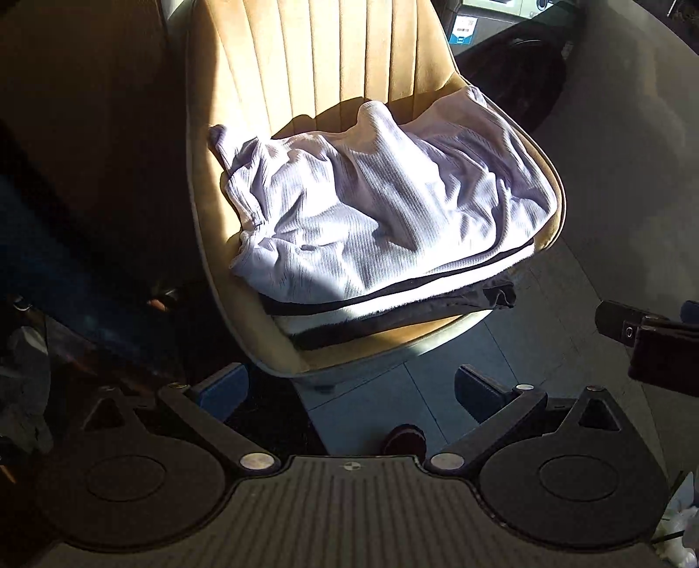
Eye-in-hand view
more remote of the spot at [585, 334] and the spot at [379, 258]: the spot at [585, 334]
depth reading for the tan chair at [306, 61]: 42.4 centimeters
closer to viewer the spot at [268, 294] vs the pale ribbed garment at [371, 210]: the spot at [268, 294]
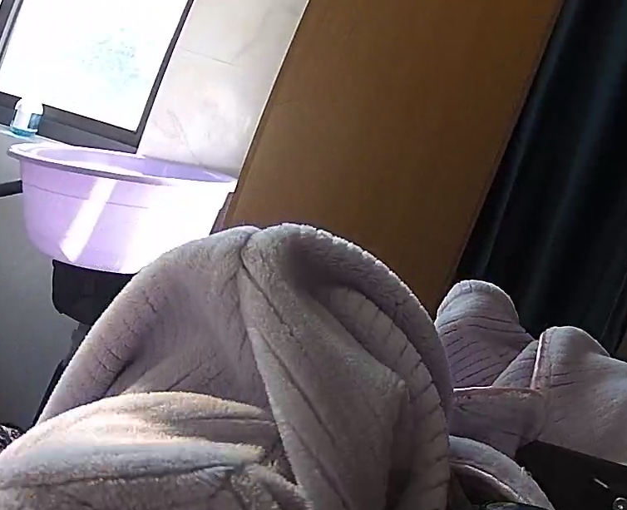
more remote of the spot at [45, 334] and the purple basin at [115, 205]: the spot at [45, 334]
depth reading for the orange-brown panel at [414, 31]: 74.1 centimeters
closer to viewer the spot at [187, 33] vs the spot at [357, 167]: the spot at [357, 167]
